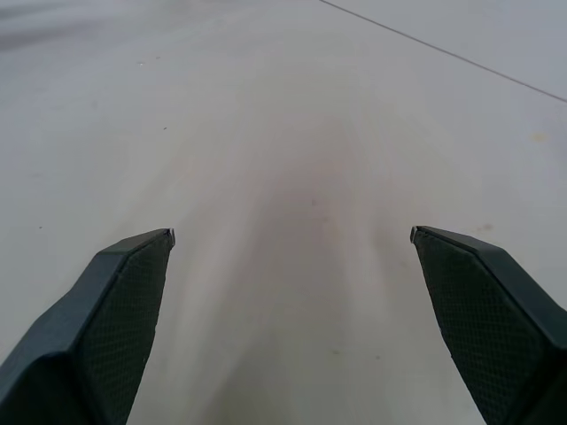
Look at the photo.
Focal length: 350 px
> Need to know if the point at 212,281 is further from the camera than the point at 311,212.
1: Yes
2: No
2
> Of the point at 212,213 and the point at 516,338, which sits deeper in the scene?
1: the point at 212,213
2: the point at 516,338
1
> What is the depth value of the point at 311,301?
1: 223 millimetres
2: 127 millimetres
2
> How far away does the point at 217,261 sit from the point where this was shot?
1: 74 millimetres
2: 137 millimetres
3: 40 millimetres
2
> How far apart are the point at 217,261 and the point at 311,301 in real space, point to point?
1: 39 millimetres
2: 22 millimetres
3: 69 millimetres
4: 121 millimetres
1
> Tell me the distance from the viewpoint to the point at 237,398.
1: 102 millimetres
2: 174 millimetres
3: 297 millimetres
1
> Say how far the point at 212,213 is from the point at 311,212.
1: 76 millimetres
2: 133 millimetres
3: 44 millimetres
3
